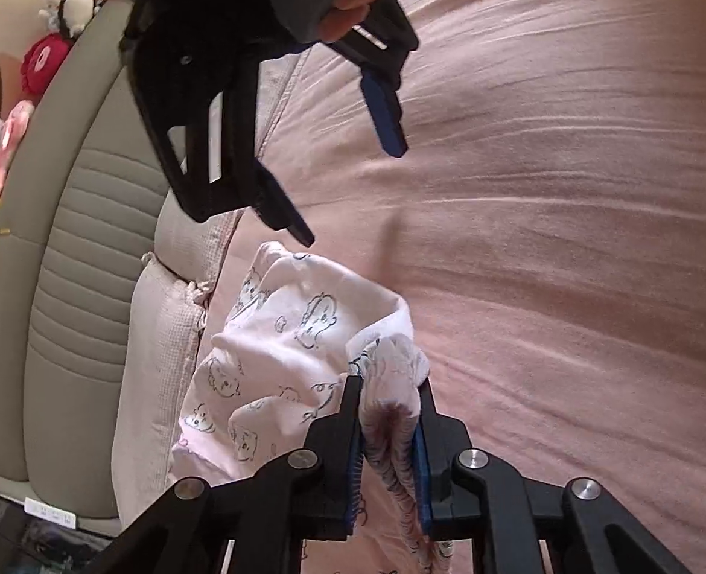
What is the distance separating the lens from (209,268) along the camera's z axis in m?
0.51

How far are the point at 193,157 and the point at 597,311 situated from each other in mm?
167

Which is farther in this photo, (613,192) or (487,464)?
(613,192)

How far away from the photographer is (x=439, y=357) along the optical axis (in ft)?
0.53

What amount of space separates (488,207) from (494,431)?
0.10 m

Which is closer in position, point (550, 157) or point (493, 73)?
point (550, 157)

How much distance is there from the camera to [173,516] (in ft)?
0.19

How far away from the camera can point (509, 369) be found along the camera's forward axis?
13.3 cm

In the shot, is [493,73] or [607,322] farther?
[493,73]

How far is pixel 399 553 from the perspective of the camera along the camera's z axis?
0.13 metres

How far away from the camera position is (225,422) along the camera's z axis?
0.30 meters

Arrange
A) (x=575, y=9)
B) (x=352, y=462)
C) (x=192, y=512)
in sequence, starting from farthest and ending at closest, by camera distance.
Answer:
(x=575, y=9), (x=352, y=462), (x=192, y=512)

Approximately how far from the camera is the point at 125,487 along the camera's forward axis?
62.1cm

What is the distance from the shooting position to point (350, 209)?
0.26 m

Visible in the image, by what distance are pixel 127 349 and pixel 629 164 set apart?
3.055ft

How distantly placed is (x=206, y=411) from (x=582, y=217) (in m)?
0.36

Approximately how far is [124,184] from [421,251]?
2.737 ft

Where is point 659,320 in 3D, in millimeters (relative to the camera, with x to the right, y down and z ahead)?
(99, 11, 89)

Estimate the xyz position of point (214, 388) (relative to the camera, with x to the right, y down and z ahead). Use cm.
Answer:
(-12.7, 9.1, 31.1)

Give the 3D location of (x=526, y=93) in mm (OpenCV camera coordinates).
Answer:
(87, -100, 156)

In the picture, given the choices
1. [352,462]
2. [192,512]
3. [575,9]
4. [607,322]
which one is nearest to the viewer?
[192,512]

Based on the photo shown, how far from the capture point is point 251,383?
0.866ft
